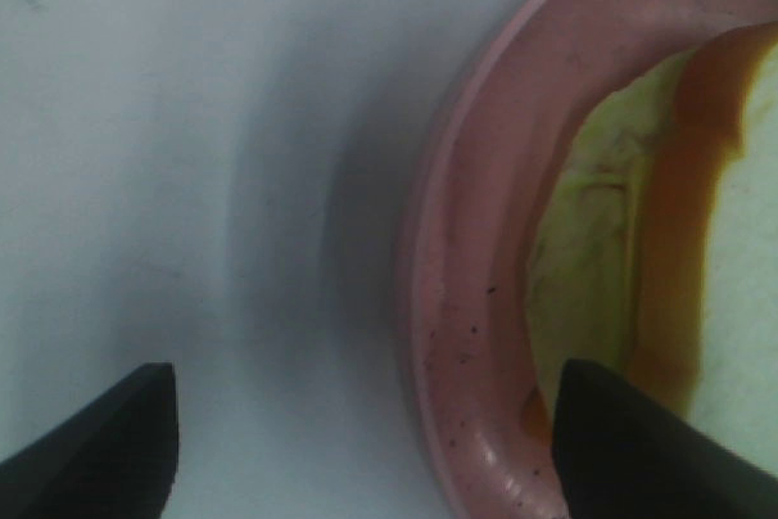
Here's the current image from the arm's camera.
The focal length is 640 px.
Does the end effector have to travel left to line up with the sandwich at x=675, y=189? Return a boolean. False
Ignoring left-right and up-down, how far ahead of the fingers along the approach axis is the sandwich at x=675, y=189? Roughly 4.9 centimetres
